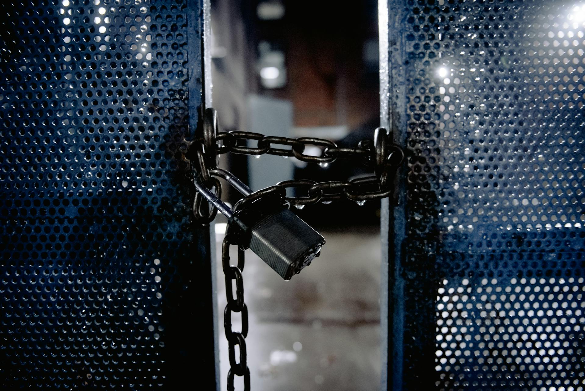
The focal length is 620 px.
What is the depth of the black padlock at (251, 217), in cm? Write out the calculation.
Edges: (215, 169), (298, 273)
True size ≈ 10.8 cm
Size in the image = √((298 - 215)² + (273 - 169)²) = 133 px
Distance = focal length × true size / size in the image = 620 × 10.8 / 133 = 50.3 cm
